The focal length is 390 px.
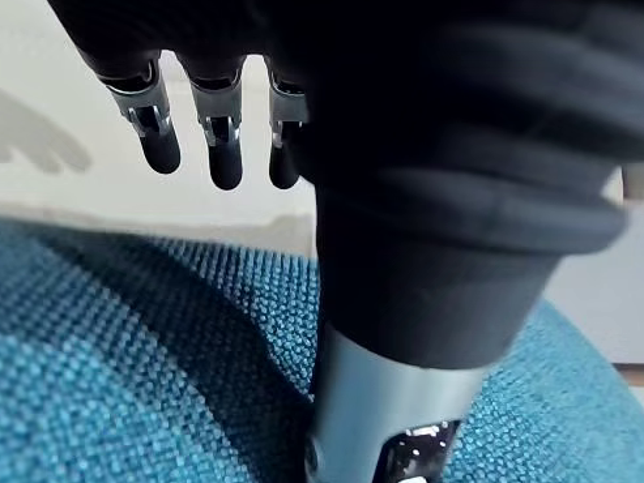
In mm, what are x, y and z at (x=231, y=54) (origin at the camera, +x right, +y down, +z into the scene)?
(-19, -38, 80)

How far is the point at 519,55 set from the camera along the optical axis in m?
0.048

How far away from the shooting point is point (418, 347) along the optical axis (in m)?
0.070

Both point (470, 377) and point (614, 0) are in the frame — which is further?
point (470, 377)

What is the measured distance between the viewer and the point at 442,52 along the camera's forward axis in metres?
0.049

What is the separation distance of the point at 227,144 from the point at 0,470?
0.448 feet

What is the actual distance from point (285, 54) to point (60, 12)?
5.5 cm

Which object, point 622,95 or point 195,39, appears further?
point 195,39

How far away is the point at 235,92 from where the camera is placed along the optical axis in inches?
6.05

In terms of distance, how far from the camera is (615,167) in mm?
60

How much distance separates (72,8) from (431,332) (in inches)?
3.58

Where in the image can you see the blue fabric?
(71, 396)

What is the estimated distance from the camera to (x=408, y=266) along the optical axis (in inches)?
2.53

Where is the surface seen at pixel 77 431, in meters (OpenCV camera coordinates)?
(-0.055, 0.043, 0.088)

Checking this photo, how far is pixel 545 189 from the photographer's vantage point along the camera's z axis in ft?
0.190

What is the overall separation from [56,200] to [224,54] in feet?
0.633

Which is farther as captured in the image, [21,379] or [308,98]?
[21,379]

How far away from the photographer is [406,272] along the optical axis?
65mm
